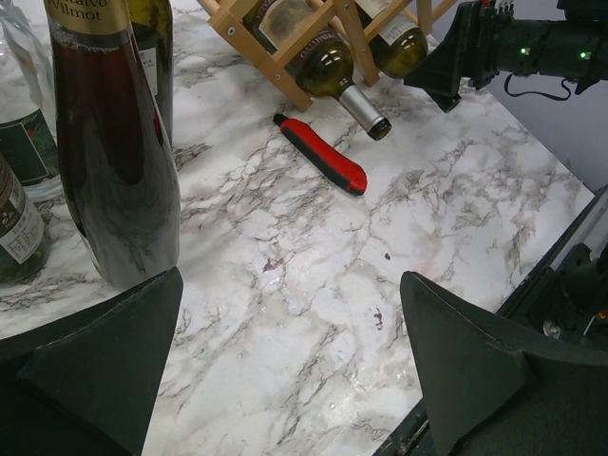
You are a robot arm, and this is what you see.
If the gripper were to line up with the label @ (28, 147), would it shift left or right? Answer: left
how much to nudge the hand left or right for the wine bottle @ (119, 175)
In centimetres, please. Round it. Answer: left: 10 centimetres
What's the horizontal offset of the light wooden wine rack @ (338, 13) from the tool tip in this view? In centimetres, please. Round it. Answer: right: 4 centimetres
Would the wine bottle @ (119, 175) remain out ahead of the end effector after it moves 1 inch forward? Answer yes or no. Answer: yes
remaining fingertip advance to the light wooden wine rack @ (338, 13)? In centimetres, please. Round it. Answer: 37 centimetres
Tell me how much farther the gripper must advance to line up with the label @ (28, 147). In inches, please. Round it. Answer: 7 inches
